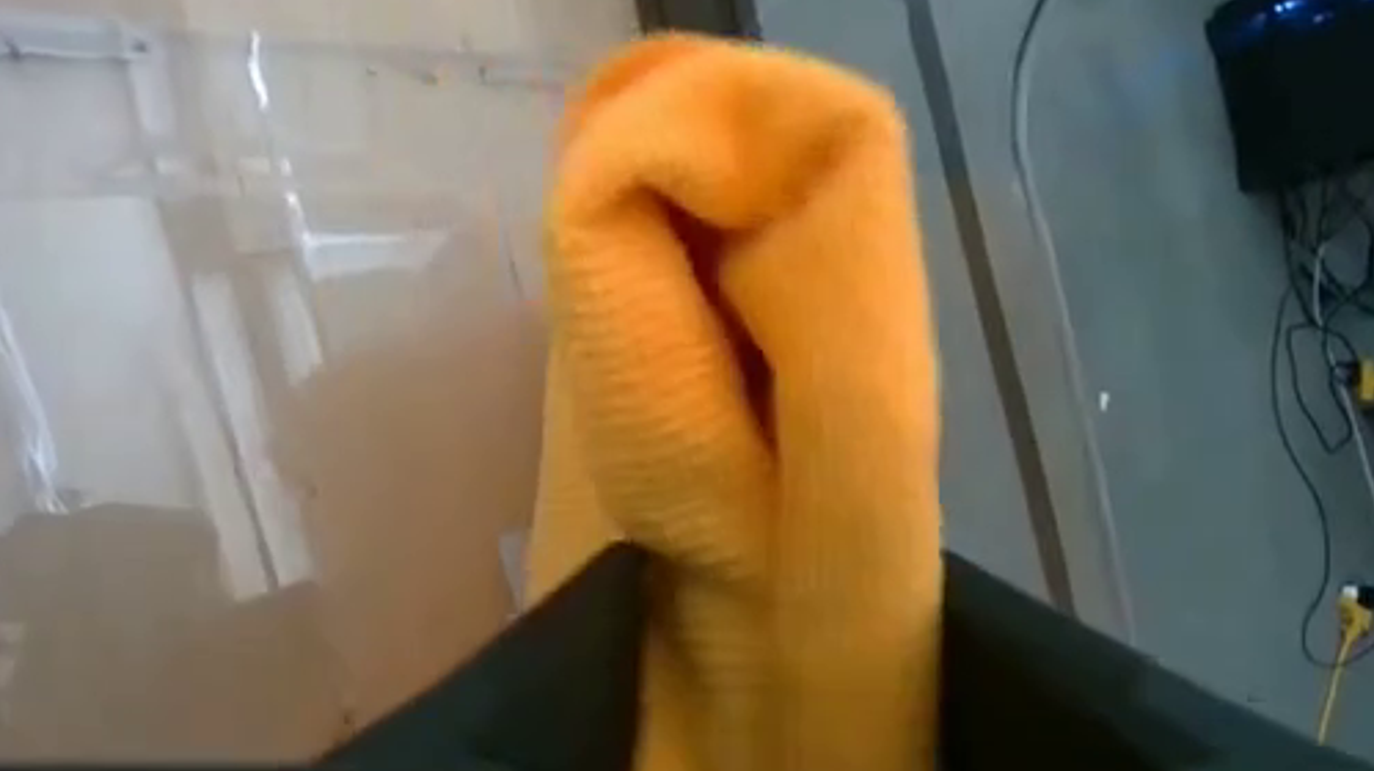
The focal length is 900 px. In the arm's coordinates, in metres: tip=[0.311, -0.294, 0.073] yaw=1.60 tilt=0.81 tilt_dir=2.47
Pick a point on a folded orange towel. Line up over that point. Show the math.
Folded orange towel: pixel (742, 367)
Spot straight below the gripper: (491, 622)
Offset right in the picture ≈ -0.018 m, after correcting for the viewing angle (in raw pixels, the point is right of the landing spot)
Offset up in the picture ≈ 0.022 m
Picture right, in the arm's axes = (cos(yaw), sin(yaw)) = (cos(1.60), sin(1.60)) = (-0.029, 1.000)
Picture up, in the arm's axes = (-sin(yaw), cos(yaw)) = (-1.000, -0.029)
Move = offset right × picture right + offset up × picture up = -0.018 × (-0.029, 1.000) + 0.022 × (-1.000, -0.029) = (-0.021, -0.019) m
New position = tip + move = (0.311, -0.294) + (-0.021, -0.019) = (0.290, -0.313) m
Length of the move = √((-0.021)² + (-0.019)²) = 0.028 m
Lined up before moving (within 0.02 m)? 0.028 ≥ 0.02, so no
